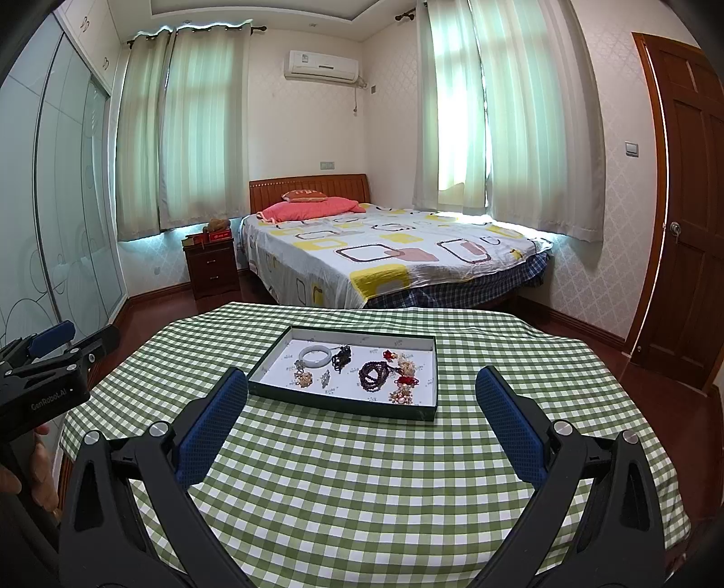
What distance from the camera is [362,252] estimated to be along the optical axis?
1.102 m

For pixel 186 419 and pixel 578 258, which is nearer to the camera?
pixel 186 419

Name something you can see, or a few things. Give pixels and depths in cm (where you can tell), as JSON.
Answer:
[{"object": "table", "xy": [362, 475], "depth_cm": 31.1}, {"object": "tray", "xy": [267, 372], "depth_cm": 52.0}, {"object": "pale bangle", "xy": [318, 356]}, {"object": "bead bracelet", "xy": [374, 374]}, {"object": "dark charm", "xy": [342, 358], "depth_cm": 55.9}]

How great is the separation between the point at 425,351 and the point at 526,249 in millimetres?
1187

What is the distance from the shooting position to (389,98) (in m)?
2.414

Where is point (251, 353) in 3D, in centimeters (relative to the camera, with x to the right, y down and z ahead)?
(-24.8, 13.8, 58.5)

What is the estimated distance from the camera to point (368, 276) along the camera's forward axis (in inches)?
34.22

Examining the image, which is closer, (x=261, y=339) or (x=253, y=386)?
(x=253, y=386)

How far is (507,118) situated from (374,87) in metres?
1.789

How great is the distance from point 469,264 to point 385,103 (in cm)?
234.9

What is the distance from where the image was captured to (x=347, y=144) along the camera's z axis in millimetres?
2884

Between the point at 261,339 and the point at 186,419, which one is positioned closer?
the point at 186,419

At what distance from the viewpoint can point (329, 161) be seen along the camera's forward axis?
284.6cm

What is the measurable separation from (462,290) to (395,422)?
83.2 cm

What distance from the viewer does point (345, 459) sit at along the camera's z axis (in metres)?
0.338

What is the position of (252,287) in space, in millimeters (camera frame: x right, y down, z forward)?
(-986, -42, 2385)

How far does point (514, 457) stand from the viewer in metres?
0.071

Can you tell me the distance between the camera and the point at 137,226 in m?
1.858
